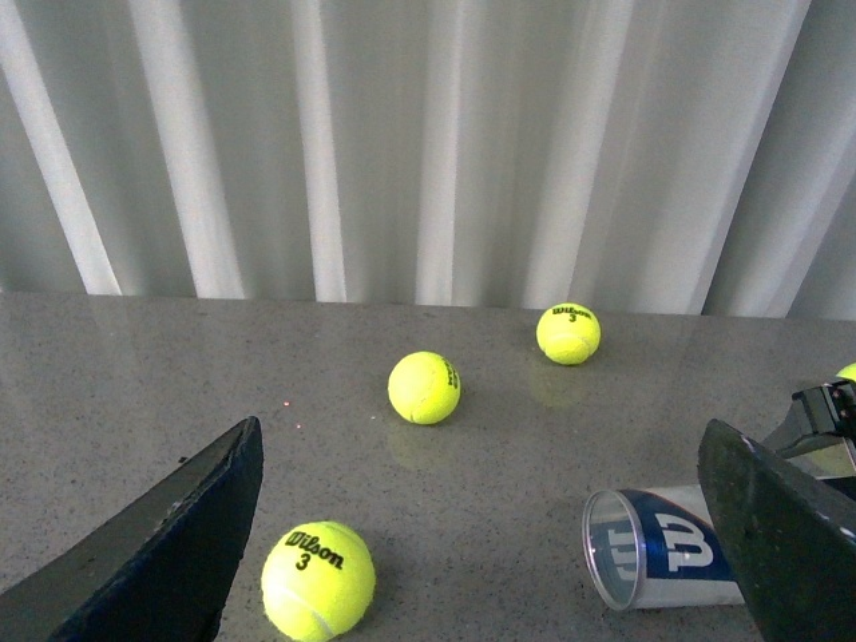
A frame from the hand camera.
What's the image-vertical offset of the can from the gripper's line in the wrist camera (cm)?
down by 18.4 centimetres
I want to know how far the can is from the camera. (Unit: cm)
roughly 29.1 centimetres
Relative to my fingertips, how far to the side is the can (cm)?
right by 11.7 centimetres
